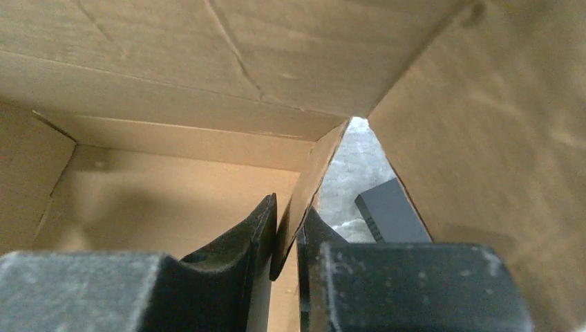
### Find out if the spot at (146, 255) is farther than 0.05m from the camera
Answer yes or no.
No.

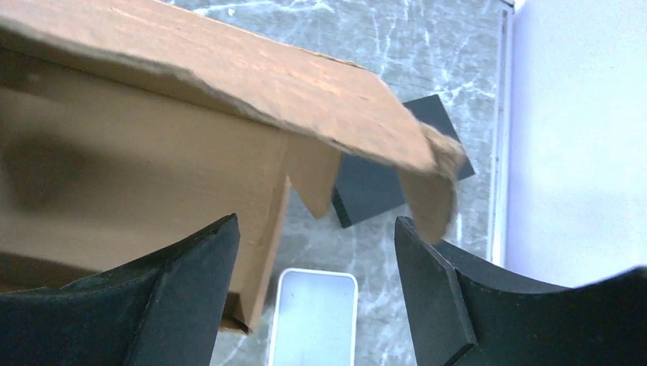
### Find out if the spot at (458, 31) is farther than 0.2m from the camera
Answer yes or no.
Yes.

